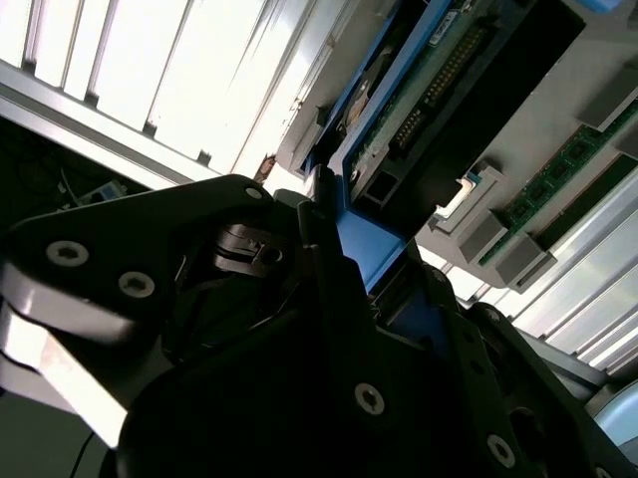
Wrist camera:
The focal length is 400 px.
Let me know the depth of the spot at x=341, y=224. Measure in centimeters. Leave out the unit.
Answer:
12.3
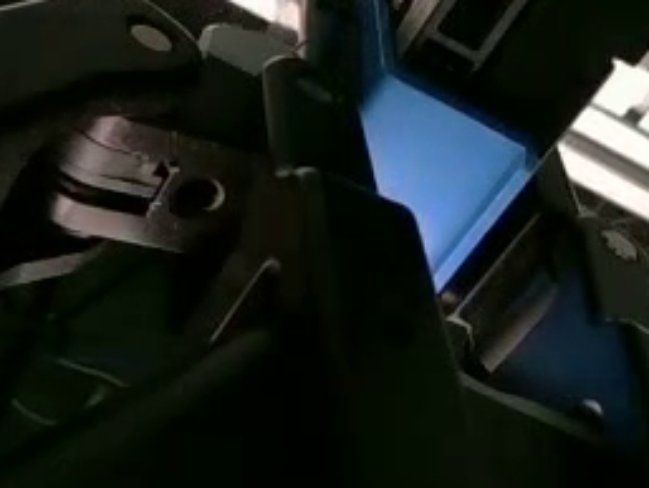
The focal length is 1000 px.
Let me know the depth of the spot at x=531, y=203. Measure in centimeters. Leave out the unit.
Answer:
13.8
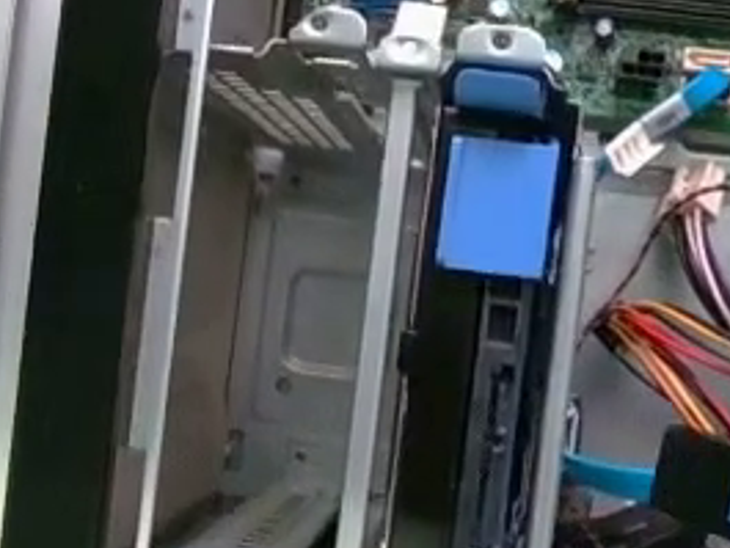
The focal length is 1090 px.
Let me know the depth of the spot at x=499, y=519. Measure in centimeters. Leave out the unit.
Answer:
21.7
